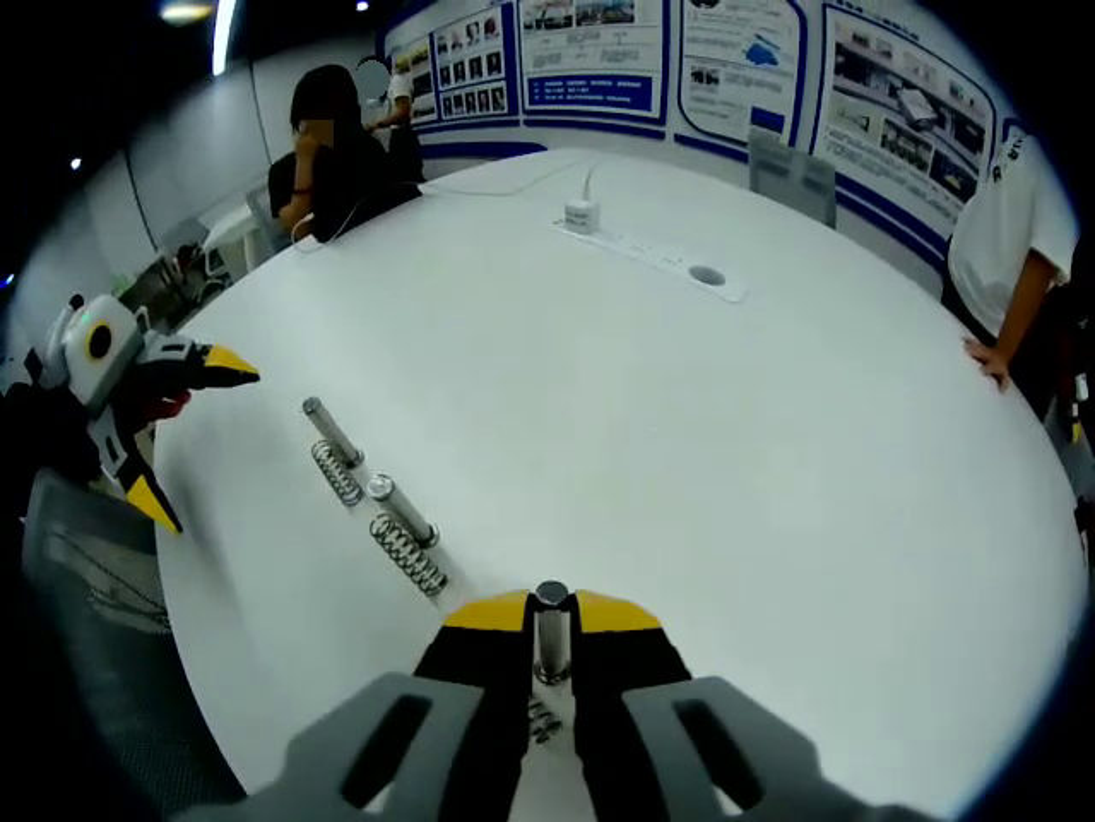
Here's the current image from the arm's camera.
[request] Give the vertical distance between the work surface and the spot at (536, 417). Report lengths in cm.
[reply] 0.0 cm
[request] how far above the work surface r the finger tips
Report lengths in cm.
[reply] 4.0 cm
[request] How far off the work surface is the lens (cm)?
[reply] 17.8 cm
